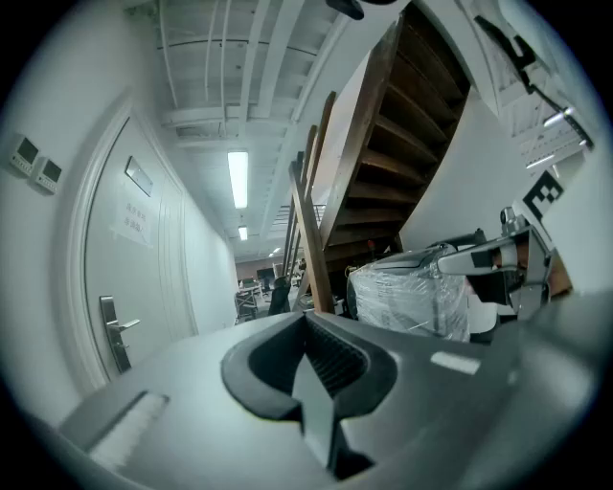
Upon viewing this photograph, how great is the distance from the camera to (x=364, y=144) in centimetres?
75.1

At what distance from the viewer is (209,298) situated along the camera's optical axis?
5.154 feet

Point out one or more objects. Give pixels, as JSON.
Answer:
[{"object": "handle", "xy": [118, 332]}]

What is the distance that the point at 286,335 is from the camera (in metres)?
0.08

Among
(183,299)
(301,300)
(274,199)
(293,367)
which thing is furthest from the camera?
(274,199)

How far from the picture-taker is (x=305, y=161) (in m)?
1.28

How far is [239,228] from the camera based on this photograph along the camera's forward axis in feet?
9.32

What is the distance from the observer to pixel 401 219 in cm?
155.7

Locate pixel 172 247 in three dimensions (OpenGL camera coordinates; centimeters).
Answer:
(-100.8, -1.7, -88.4)

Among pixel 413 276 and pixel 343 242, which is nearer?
pixel 413 276

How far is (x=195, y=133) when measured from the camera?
95.8cm

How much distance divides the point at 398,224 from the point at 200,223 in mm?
2594

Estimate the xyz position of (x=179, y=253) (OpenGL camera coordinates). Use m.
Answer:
(-1.053, -0.067, -0.998)

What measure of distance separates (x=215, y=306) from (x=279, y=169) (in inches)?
79.03

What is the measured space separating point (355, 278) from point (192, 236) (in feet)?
5.42

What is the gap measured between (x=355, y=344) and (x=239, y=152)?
143.1cm

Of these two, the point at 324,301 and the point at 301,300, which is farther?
the point at 301,300

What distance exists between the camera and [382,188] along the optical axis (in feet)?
3.88
